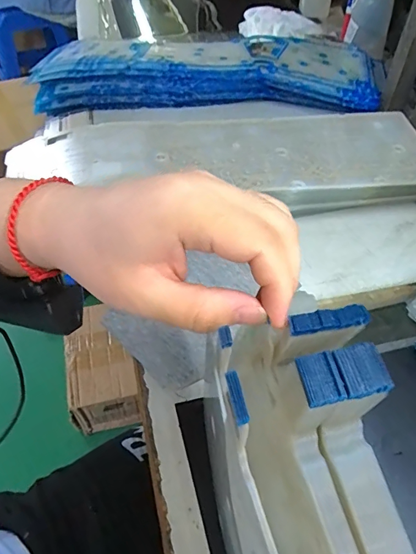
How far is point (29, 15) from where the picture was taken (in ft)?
5.699

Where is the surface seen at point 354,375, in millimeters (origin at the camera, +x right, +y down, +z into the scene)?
(59, 40, 170)

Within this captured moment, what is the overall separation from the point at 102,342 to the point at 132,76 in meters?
0.712

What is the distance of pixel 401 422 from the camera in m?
0.311

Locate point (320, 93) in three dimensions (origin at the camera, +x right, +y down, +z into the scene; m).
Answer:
(0.150, -0.246, 0.560)

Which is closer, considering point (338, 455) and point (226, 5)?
point (338, 455)

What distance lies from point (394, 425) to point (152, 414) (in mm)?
178

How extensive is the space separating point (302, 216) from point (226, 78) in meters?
0.257

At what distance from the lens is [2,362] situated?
1.328 metres

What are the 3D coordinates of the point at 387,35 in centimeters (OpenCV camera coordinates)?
(29.2, -39.4, 68.4)

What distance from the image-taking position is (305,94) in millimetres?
565

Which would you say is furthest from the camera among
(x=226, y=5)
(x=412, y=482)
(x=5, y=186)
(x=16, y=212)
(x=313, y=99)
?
(x=226, y=5)

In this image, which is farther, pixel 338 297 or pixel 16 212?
pixel 338 297

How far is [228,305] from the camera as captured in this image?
18.7 centimetres

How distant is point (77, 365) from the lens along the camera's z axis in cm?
103.7

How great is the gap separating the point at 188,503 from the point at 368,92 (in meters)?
0.539

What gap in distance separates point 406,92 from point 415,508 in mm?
475

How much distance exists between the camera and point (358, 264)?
41.8 cm

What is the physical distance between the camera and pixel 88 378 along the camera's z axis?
40.20 inches

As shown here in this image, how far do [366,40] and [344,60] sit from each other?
5.17 inches

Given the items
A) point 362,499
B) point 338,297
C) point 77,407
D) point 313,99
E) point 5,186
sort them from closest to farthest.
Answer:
point 362,499 → point 5,186 → point 338,297 → point 313,99 → point 77,407

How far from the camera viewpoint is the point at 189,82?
566mm

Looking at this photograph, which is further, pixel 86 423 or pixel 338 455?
pixel 86 423
